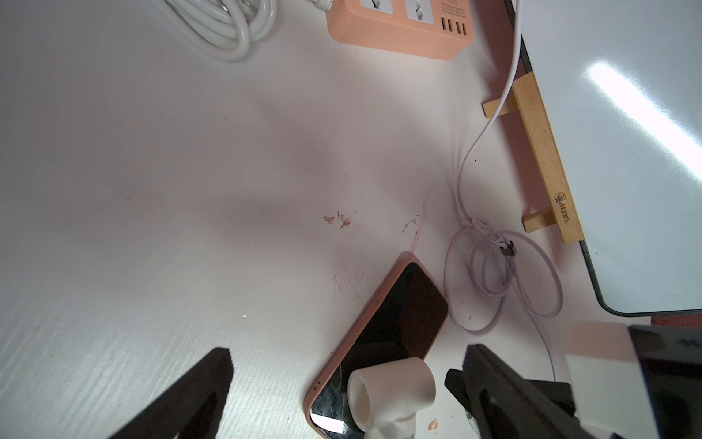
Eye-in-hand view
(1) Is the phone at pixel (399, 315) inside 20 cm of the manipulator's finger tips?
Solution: Yes
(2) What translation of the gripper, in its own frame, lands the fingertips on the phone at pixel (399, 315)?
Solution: Right 4.6 cm, down 8.7 cm, forward 10.0 cm
